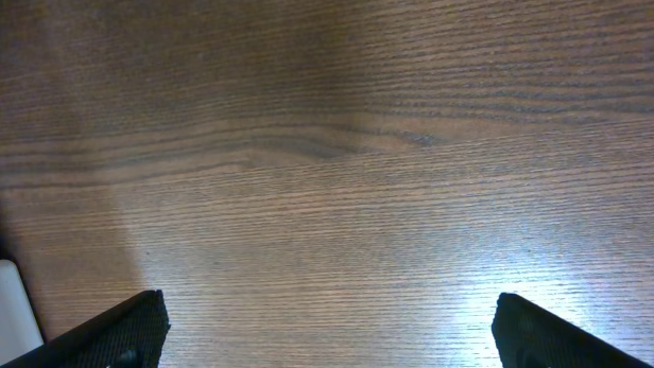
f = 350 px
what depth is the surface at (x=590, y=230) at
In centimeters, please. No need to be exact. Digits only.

17

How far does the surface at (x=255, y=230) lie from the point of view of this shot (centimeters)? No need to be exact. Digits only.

20

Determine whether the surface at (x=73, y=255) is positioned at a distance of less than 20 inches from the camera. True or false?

true

